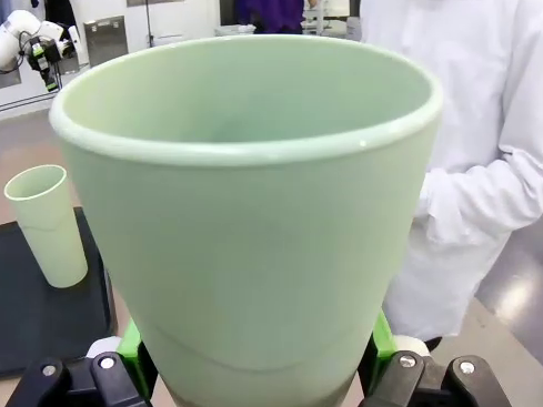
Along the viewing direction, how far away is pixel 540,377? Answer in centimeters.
124.2
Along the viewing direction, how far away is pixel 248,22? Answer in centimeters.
238.2
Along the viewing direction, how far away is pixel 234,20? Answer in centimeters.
418.6
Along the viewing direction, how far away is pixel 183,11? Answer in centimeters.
385.0
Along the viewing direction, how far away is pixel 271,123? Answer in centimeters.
11.8
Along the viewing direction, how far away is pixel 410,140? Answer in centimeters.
5.7
